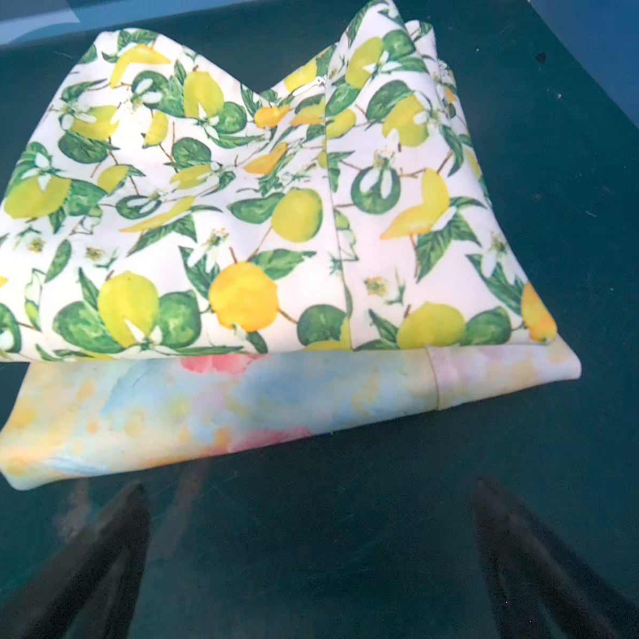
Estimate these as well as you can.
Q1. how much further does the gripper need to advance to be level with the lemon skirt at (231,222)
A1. 7.2 centimeters

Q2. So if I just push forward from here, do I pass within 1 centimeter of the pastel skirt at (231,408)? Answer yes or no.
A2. No

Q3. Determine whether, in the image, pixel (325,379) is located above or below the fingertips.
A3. Above

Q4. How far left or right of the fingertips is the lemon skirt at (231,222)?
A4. Left 2.6 centimeters

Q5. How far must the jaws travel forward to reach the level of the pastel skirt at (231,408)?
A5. 4.2 centimeters

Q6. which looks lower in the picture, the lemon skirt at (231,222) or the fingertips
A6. The fingertips

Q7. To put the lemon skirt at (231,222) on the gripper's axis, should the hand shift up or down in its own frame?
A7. Up

